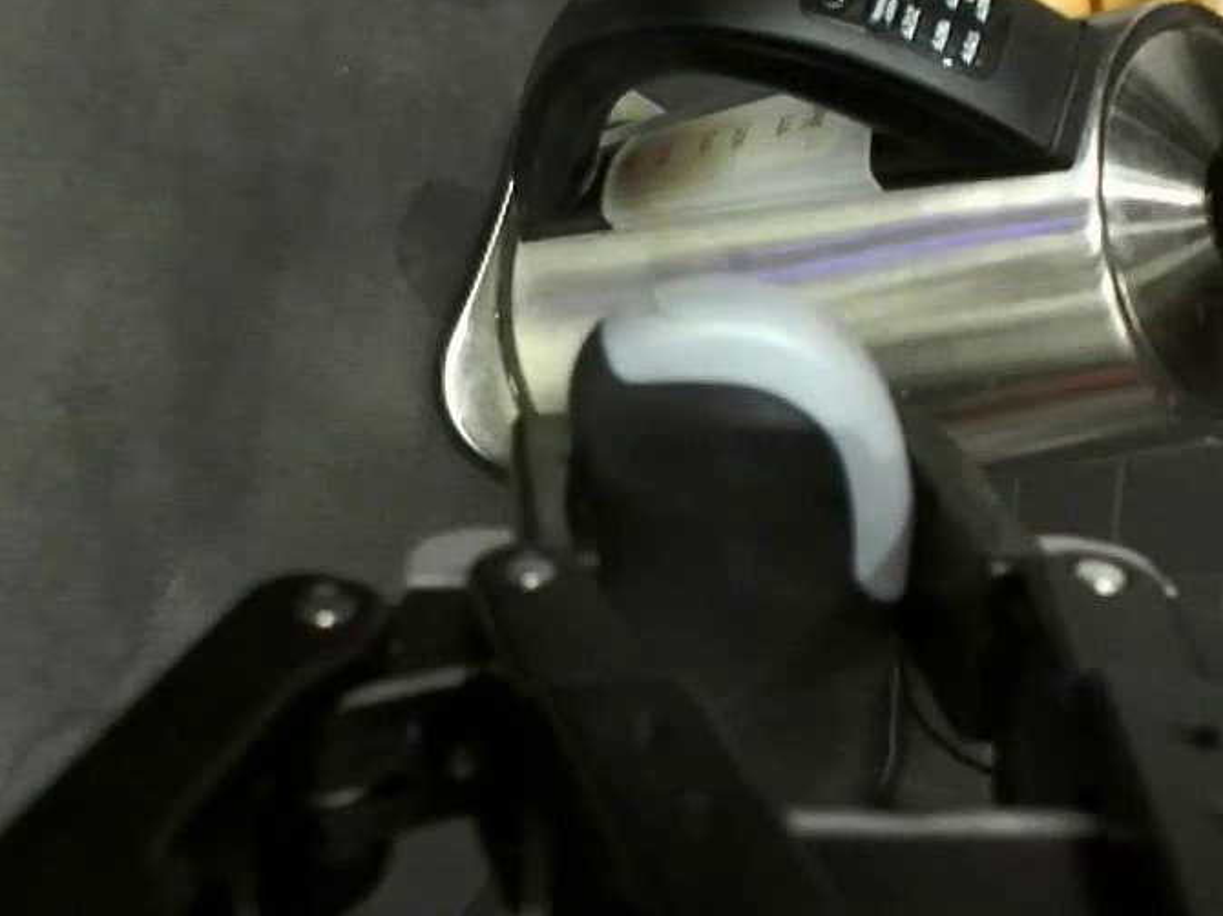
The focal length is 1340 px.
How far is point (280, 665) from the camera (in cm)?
10.8
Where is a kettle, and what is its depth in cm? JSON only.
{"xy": [1010, 181], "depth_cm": 33.2}
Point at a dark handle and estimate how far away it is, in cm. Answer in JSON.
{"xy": [692, 8], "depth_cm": 33.5}
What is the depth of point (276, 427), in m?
0.45
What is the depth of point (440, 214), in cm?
49.8
